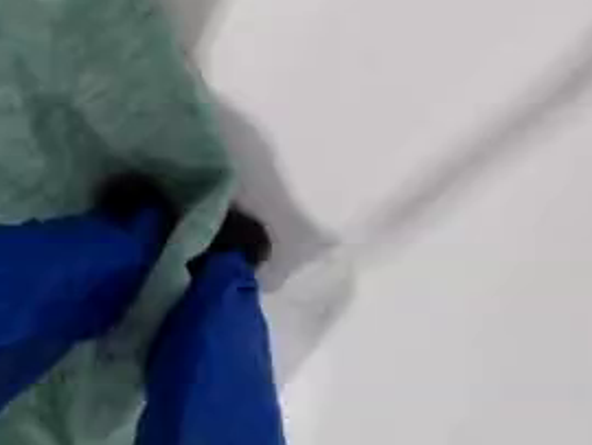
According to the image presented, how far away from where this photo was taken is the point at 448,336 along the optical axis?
204 mm

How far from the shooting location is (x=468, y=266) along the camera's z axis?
19.6 centimetres

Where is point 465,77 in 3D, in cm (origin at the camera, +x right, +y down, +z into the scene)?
(2.7, -2.3, 17.9)

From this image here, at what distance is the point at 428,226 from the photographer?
194 mm

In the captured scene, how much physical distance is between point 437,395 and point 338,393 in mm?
19

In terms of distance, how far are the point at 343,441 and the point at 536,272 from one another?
0.054m

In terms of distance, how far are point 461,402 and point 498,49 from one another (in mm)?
71

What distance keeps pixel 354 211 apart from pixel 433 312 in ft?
0.084

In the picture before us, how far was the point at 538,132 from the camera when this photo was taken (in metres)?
0.183

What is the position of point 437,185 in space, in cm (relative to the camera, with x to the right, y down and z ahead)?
(2.4, -0.6, 18.9)

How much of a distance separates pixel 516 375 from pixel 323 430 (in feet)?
0.132

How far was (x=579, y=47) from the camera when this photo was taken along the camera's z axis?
0.574 ft

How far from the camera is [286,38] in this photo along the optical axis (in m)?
0.178

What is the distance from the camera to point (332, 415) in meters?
0.217

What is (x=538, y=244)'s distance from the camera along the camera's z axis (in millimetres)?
193

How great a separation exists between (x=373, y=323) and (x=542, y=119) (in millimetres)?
49

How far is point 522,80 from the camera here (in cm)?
17.9

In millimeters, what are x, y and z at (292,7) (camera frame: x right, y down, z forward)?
(-1, -34, 176)
